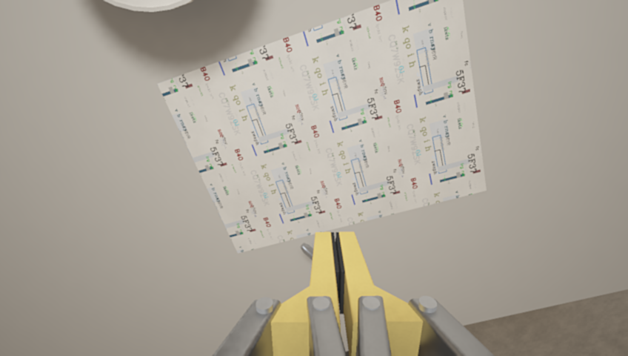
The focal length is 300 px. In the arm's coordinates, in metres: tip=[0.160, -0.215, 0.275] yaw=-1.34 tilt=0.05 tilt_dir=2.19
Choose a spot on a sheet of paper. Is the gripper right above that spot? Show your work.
Sheet of paper: at (335, 123)
Going straight down, the gripper lands at: (329, 135)
Offset right in the picture ≈ 0.006 m
Offset up in the picture ≈ 0.013 m
Picture right, in the arm's axes = (cos(yaw), sin(yaw)) = (cos(-1.34), sin(-1.34)) = (0.229, -0.973)
Picture up, in the arm's axes = (-sin(yaw), cos(yaw)) = (0.973, 0.229)
Move = offset right · picture right + offset up · picture up = 0.006 · (0.229, -0.973) + 0.013 · (0.973, 0.229) = (0.014, -0.003) m
New position = tip + move = (0.160, -0.215) + (0.014, -0.003) = (0.174, -0.218) m
Length of the move = √(0.014² + (-0.003)²) = 0.014 m
Lined up (within 0.02 m)? 0.014 < 0.02, so yes
